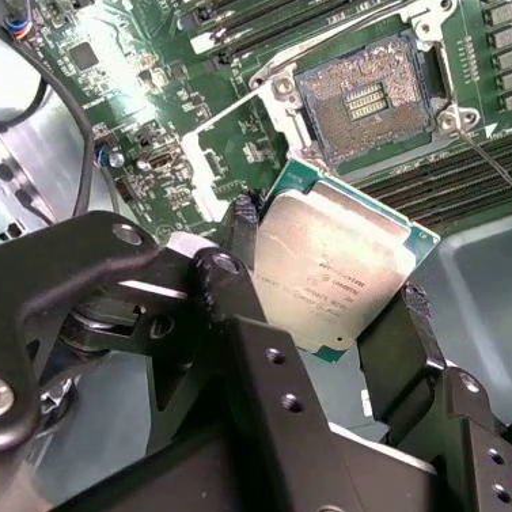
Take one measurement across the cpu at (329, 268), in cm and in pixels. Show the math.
Physical span ~ 4.3 cm
Edges: (256, 228), (389, 302)
Span in the image = sqrt((389 - 256)**2 + (302 - 228)**2) = 152 px
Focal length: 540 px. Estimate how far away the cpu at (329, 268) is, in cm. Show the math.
Distance from the camera = focal length * physical span / span in the image = 540 * 4.3 / 152 = 15.3 cm
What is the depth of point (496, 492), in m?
0.087
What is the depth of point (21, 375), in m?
0.066
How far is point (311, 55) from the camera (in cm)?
25.7
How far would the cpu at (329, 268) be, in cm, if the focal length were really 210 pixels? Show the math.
Distance from the camera = focal length * physical span / span in the image = 210 * 4.3 / 152 = 5.9 cm
